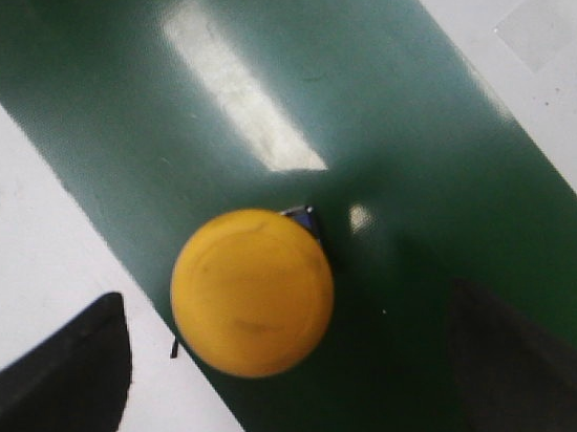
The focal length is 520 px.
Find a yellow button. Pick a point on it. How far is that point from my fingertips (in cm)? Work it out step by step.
Where the fingertips would meet: pixel (296, 327), depth ≈ 11.7 cm
Yellow button: pixel (252, 287), depth ≈ 11.9 cm
Forward = object depth - fingertip depth = 11.9 - 11.7 = 0.2 cm
Right of the fingertips ≈ -1.0 cm
Down from the fingertips ≈ -0.9 cm
Straight-line distance = √(forward² + right² + down²) = √(0.2² + (-1.0)² + (-0.9)²) = 1.4 cm
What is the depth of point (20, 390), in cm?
7.6
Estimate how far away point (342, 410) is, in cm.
18.9
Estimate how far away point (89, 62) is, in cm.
20.1
